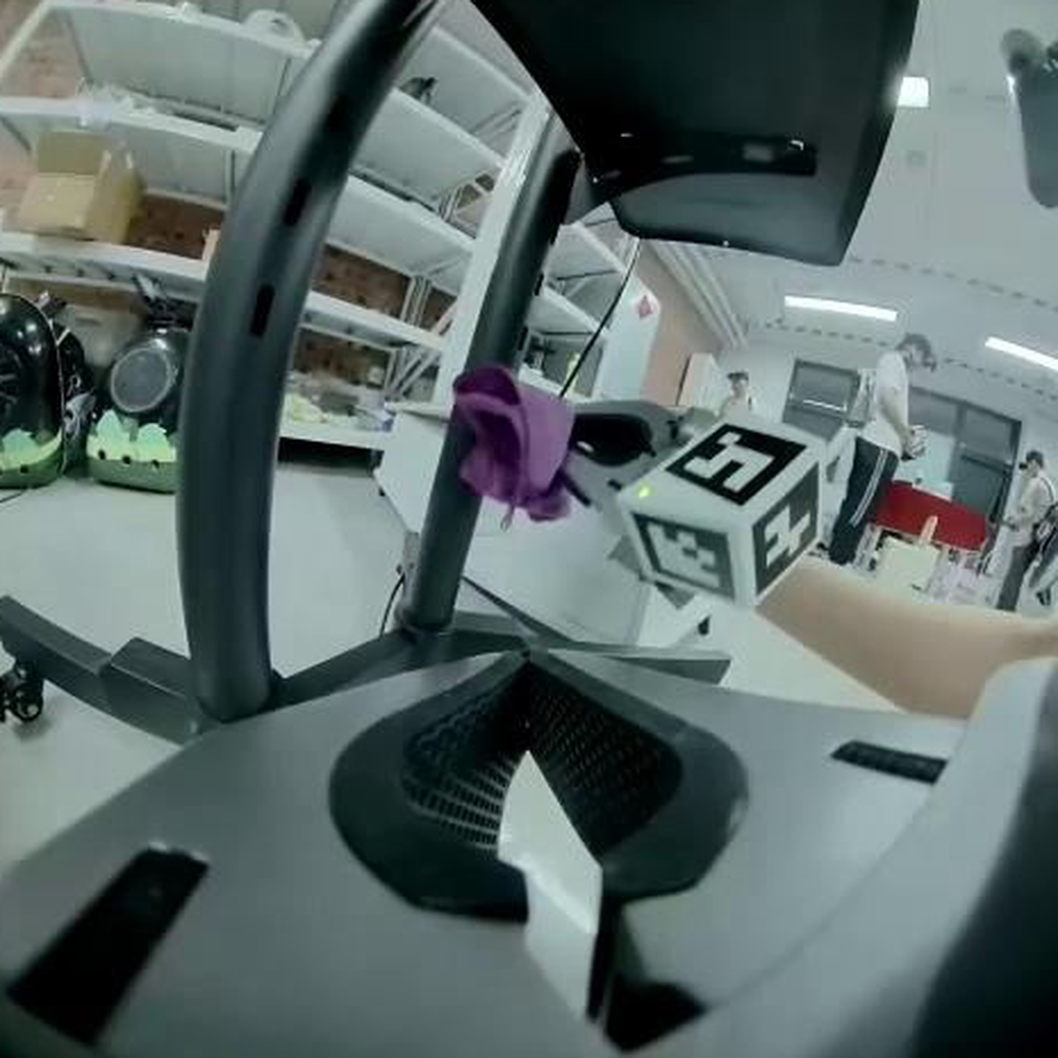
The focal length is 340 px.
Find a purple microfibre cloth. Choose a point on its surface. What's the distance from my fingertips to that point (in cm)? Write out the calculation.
Where the fingertips would meet: at (540, 647), depth ≈ 11.0 cm
Purple microfibre cloth: at (519, 424), depth ≈ 22.9 cm
Forward = object depth − fingertip depth = 22.9 − 11.0 = 11.9 cm
Right of the fingertips ≈ -0.6 cm
Down from the fingertips ≈ -9.7 cm
Straight-line distance = √(forward² + right² + down²) = √(11.9² + (-0.6)² + (-9.7)²) = 15.4 cm
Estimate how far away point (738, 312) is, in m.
4.071
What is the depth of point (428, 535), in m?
0.312
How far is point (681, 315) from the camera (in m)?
3.642
